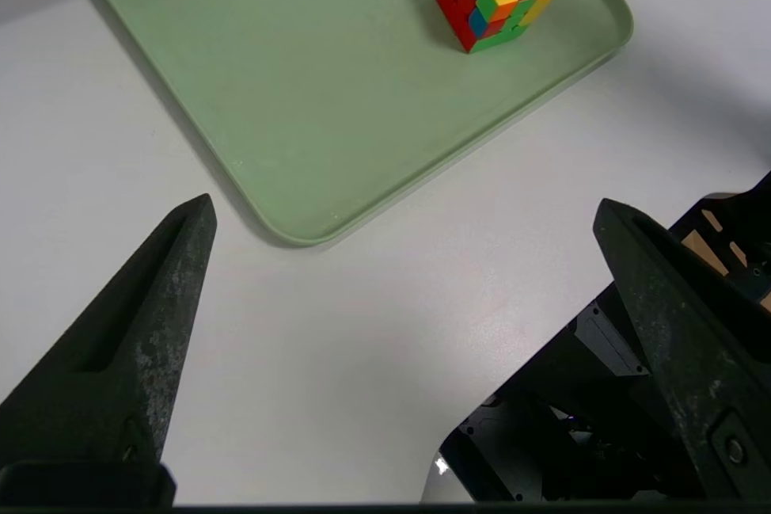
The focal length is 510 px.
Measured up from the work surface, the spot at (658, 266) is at 24 centimetres.
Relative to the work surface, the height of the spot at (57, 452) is 24 centimetres.
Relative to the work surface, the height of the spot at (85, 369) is 23 centimetres.
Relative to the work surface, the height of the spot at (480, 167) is 0 centimetres.
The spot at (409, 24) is 0 centimetres above the work surface.
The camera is 31 centimetres above the work surface.
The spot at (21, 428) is 23 centimetres above the work surface.
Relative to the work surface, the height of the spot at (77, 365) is 23 centimetres.
